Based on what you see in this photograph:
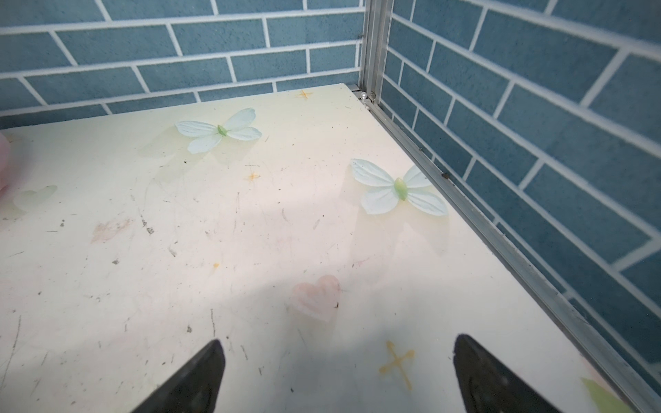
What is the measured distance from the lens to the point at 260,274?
0.609 feet

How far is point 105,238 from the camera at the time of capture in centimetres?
20.2

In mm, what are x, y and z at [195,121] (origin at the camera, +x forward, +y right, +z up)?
(326, -197, 124)

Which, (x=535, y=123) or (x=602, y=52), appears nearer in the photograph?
(x=602, y=52)

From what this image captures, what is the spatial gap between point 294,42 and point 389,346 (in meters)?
0.421

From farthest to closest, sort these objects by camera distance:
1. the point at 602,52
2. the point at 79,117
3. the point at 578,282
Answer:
the point at 79,117
the point at 578,282
the point at 602,52

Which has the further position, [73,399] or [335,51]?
[335,51]

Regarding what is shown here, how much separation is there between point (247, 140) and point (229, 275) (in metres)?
0.181

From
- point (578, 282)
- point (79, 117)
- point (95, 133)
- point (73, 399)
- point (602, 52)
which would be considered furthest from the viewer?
point (79, 117)

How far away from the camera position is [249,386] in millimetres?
140

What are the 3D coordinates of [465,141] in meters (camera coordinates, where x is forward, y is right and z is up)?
(0.297, 0.166, 0.089)

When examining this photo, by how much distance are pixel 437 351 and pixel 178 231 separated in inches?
8.97

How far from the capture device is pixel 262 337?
15.7 centimetres

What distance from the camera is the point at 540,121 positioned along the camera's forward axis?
211 millimetres

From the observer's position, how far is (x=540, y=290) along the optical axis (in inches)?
8.72

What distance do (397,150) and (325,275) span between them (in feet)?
0.611

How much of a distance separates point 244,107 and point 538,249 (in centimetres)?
41.4

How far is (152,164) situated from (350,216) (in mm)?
235

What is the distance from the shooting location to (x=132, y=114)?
33.2cm

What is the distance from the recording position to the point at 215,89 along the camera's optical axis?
1.248ft

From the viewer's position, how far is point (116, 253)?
193mm

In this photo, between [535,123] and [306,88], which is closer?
[535,123]

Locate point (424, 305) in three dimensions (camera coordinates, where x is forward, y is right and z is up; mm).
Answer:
(174, 66, -63)
